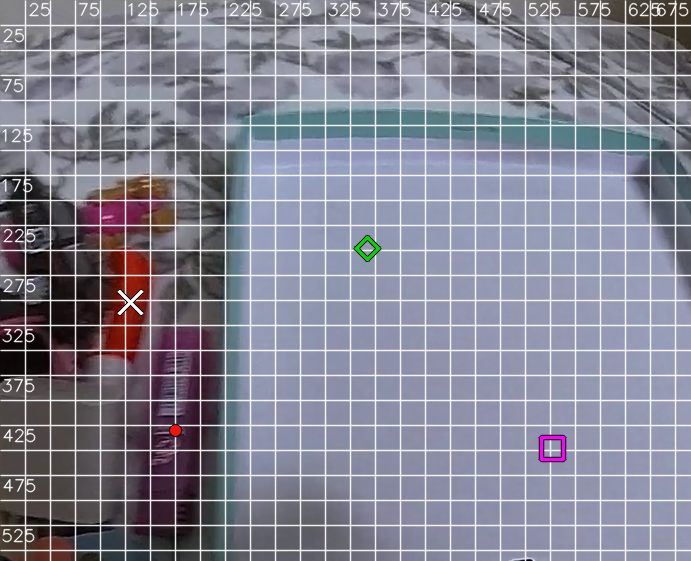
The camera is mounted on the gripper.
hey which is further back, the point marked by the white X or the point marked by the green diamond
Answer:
The more distant is the point marked by the green diamond.
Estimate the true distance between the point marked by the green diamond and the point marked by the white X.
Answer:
Best guess: 0.104 meters.
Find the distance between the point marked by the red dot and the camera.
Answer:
Looks like 0.183 meters.
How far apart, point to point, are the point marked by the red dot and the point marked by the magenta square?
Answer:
Just about 0.138 meters.
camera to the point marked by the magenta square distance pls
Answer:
It's roughly 0.193 meters from the lens.
